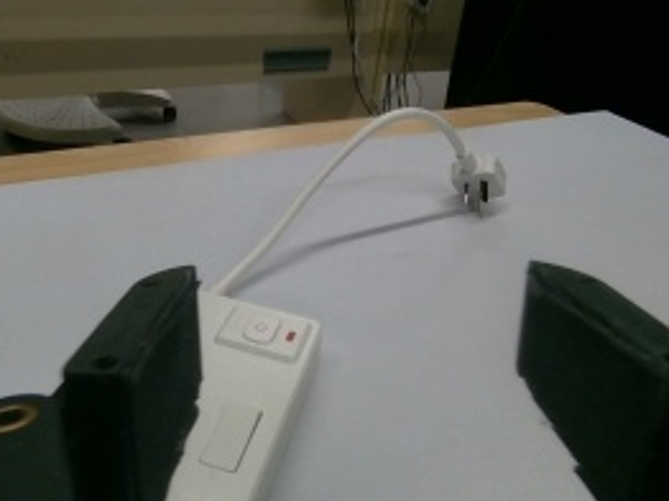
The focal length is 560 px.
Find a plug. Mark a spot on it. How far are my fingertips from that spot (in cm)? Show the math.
Where the fingertips would meet: at (351, 308), depth: about 11.4 cm
Plug: at (478, 175), depth: about 40.0 cm
Ahead = object depth - fingertip depth = 40.0 - 11.4 = 28.6 cm
Right of the fingertips: about 11.6 cm
Down from the fingertips: about -7.7 cm
Distance = sqrt(ahead^2 + right^2 + down^2) = sqrt(28.6^2 + 11.6^2 + (-7.7)^2) = 31.8 cm
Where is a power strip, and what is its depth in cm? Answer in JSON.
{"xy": [261, 341], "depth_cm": 24.6}
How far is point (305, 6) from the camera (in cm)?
147.9
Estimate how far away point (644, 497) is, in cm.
7.1
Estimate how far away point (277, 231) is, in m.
0.325
